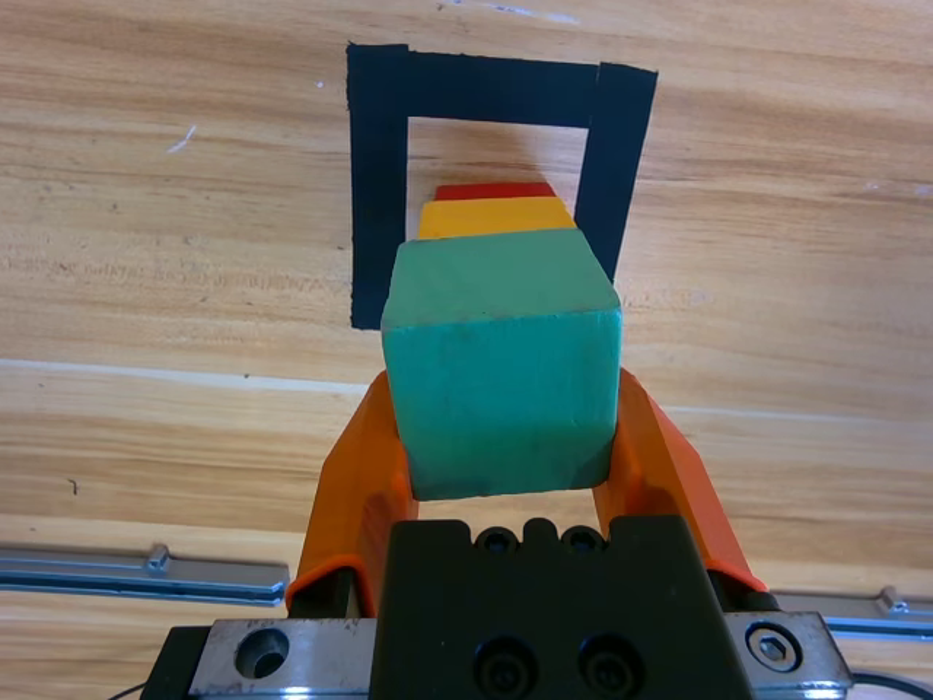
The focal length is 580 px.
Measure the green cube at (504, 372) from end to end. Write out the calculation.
Actual size ~ 5.3 cm
Edges: (494, 235), (514, 491)
Size in the image = sqrt((514 - 494)**2 + (491 - 235)**2) = 257 px
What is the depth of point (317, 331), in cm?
23.6
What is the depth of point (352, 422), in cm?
11.6
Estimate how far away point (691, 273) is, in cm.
22.2
